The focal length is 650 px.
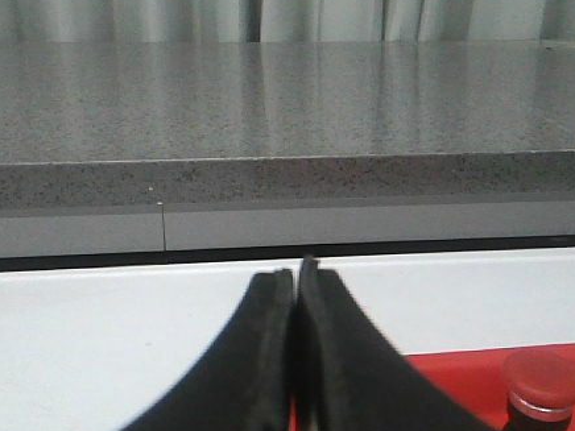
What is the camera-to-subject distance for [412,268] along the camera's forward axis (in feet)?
1.87

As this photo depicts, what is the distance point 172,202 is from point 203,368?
48.2cm

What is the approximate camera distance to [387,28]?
1037mm

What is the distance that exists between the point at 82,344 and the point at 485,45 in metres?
0.83

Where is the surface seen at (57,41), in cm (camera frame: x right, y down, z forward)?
(-37.2, -28.2, 103.6)

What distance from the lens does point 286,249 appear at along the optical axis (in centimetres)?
59.6

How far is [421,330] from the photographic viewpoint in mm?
488

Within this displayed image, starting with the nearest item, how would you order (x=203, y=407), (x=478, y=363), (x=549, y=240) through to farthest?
1. (x=203, y=407)
2. (x=478, y=363)
3. (x=549, y=240)

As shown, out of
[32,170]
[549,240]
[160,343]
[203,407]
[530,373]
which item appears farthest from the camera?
[549,240]

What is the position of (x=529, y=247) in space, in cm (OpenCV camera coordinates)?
(22.9, 2.9, 61.6)

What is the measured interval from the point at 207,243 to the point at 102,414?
20.4 centimetres

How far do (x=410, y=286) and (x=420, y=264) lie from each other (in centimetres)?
4.0

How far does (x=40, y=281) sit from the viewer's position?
21.67 inches

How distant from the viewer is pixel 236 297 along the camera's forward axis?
1.740ft

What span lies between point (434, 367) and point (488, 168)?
0.23m

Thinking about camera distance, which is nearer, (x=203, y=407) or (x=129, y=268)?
(x=203, y=407)

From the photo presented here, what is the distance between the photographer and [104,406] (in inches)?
16.37

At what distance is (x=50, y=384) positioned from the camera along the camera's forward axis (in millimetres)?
435

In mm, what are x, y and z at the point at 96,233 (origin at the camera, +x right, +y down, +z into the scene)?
(-166, 16, 568)

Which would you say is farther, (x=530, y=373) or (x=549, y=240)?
(x=549, y=240)

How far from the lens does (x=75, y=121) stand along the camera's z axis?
0.64 metres

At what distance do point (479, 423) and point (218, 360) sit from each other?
0.03 m

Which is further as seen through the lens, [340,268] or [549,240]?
[549,240]
